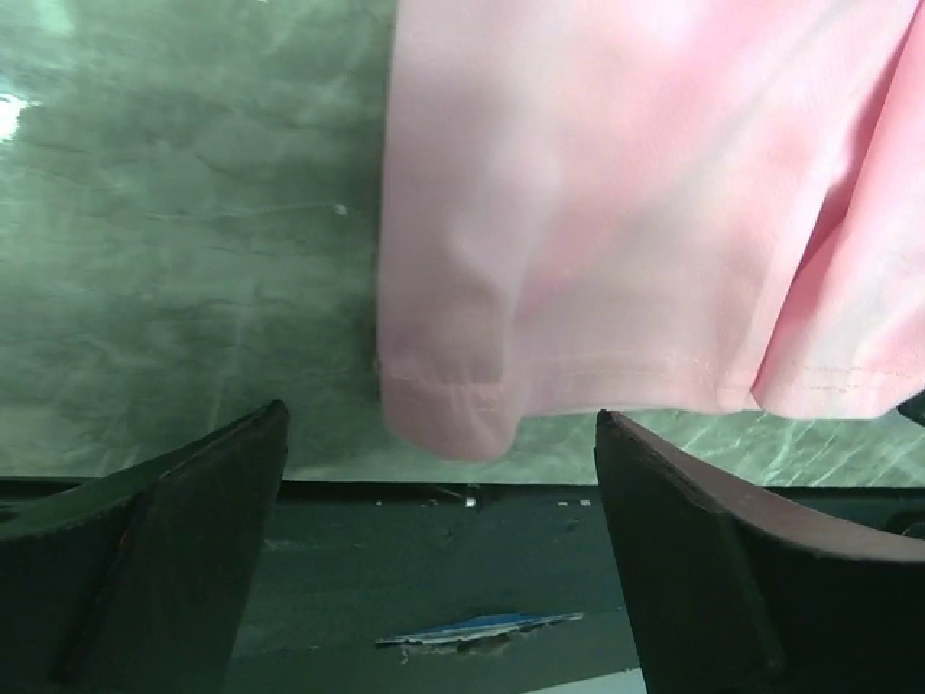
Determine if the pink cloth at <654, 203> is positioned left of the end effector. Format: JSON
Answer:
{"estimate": false}
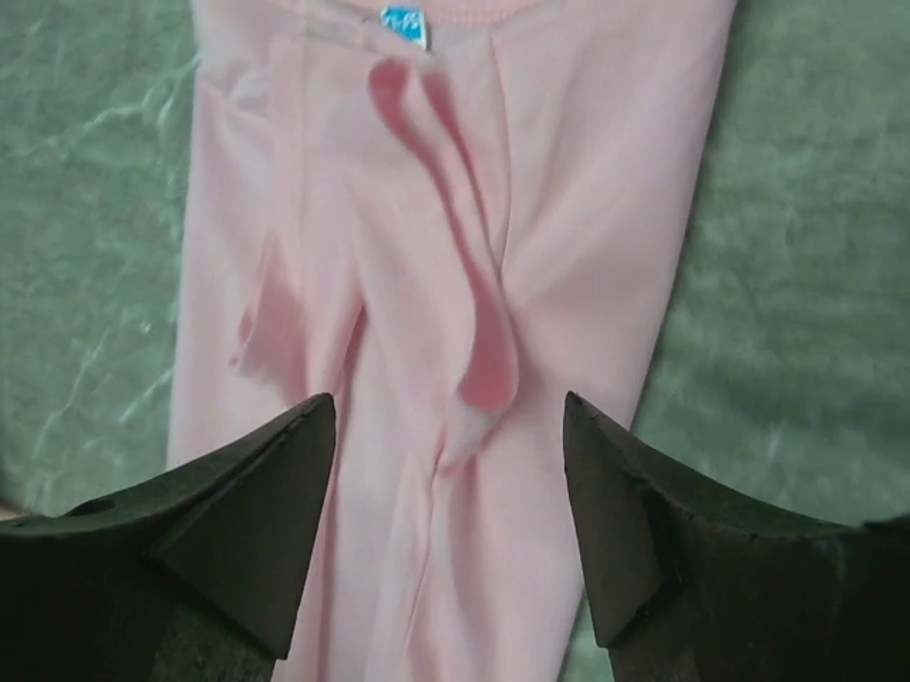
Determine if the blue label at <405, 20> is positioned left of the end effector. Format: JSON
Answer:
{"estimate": true}
